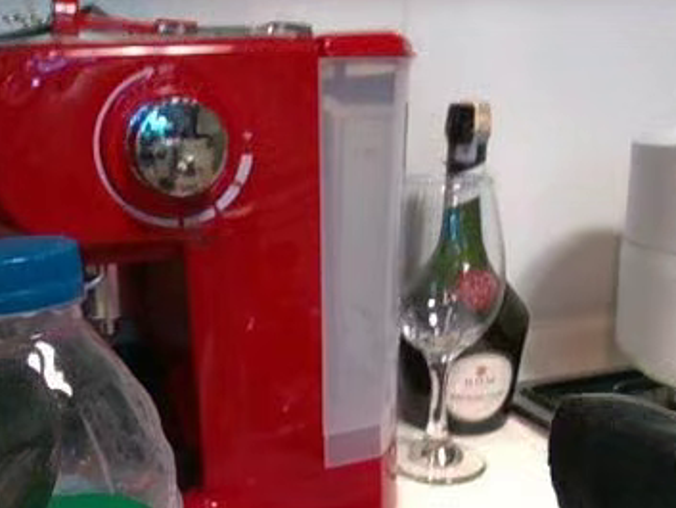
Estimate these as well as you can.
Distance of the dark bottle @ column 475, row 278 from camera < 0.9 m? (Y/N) Y
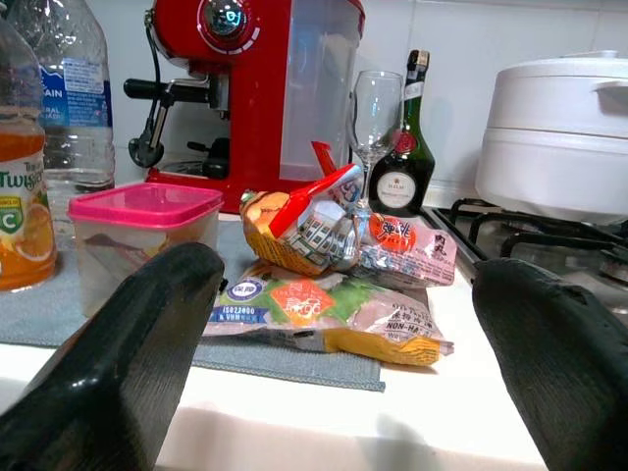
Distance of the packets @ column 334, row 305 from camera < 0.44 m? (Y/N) Y
